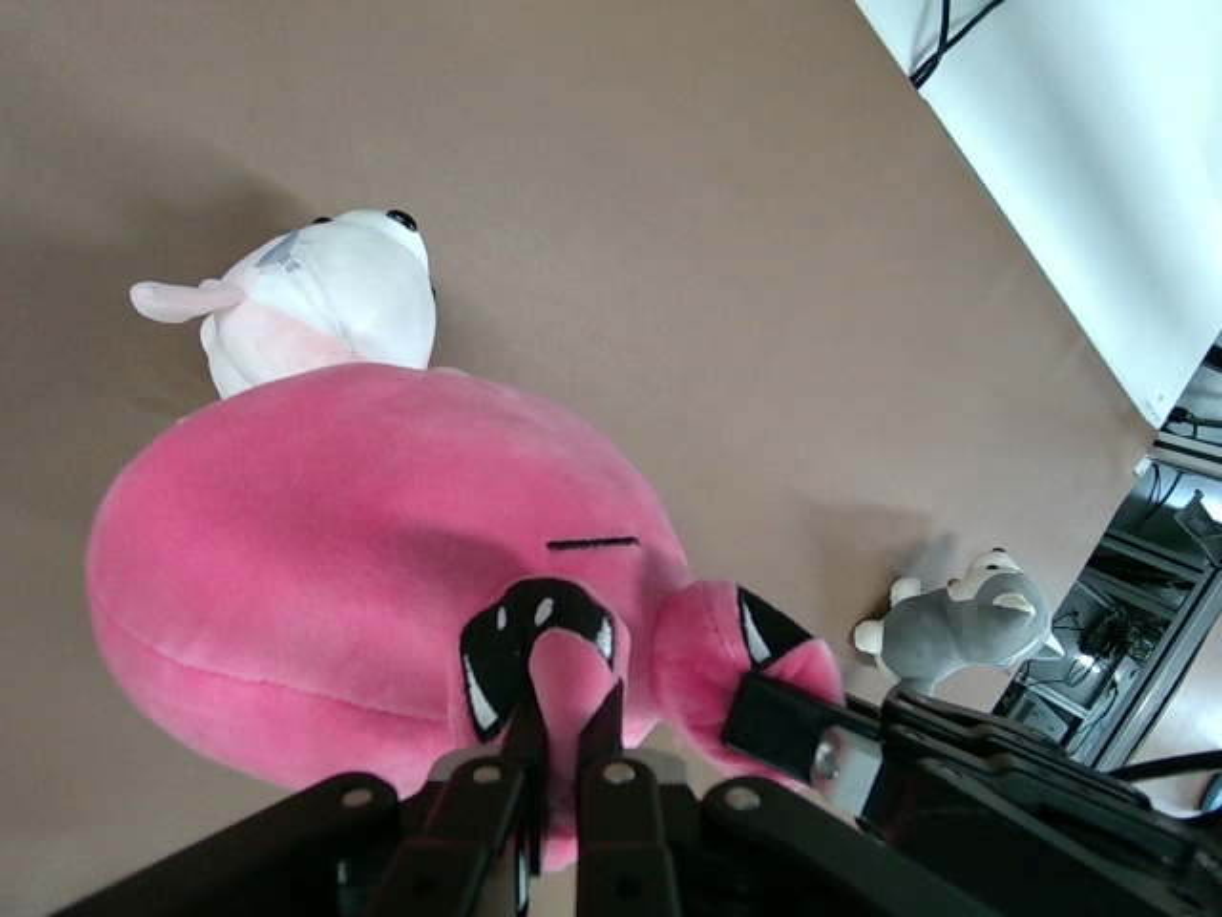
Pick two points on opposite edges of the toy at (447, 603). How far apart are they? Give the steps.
Real size ~ 18.0 cm
Edges: (105, 497), (733, 692)
Apparent size = sqrt((733 - 105)**2 + (692 - 497)**2) = 658 px
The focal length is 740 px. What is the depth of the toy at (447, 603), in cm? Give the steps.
Distance from the camera = focal length * real size / apparent size = 740 * 18.0 / 658 = 20.2 cm
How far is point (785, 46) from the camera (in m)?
0.588
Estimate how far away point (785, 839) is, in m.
0.100
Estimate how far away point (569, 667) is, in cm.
14.7
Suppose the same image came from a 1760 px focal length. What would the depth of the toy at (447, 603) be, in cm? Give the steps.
Distance from the camera = focal length * real size / apparent size = 1760 * 18.0 / 658 = 48.1 cm
